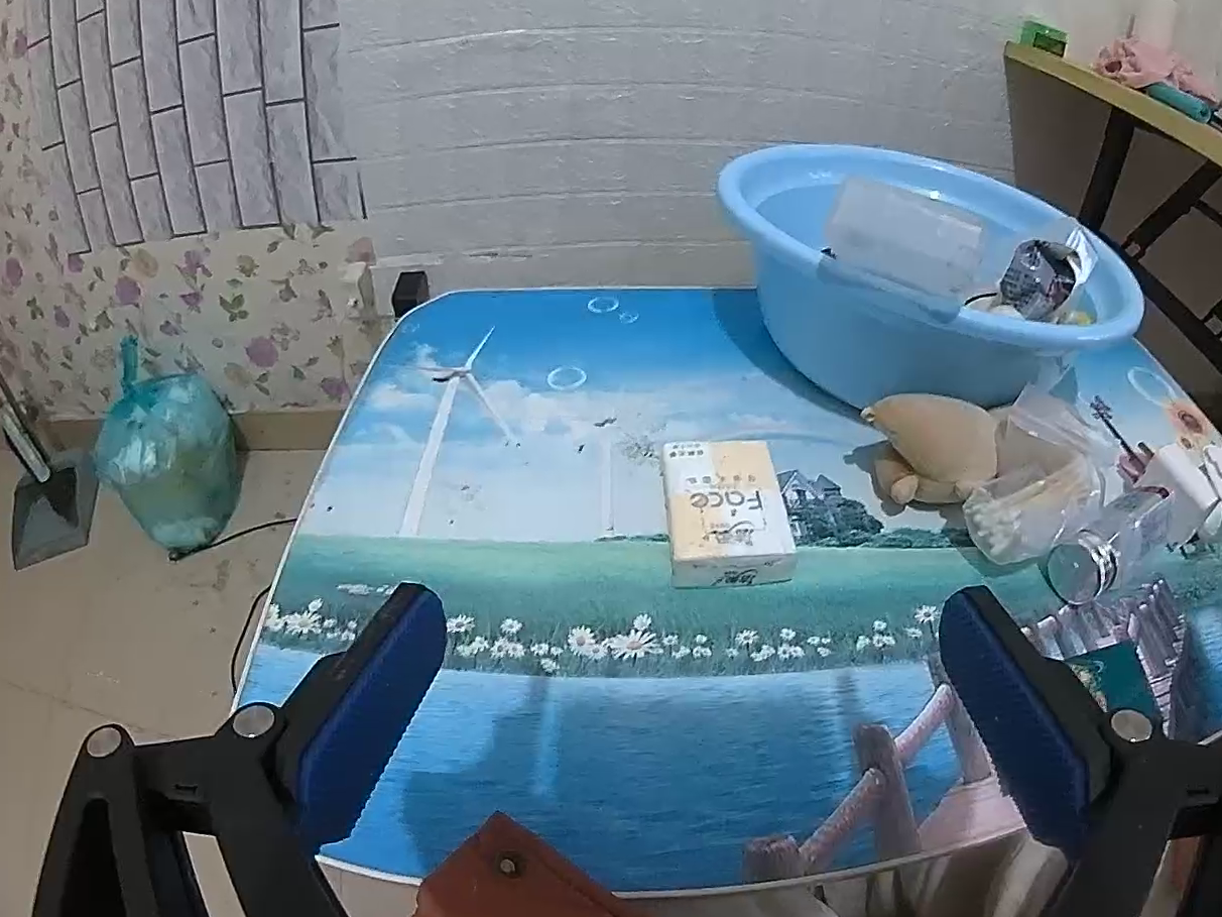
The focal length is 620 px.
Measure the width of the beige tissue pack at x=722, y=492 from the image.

4.6 centimeters

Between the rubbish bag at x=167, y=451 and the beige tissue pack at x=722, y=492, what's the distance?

96.1 centimeters

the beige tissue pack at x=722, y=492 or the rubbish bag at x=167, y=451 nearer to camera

the beige tissue pack

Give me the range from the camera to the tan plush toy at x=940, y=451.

24.9 centimeters

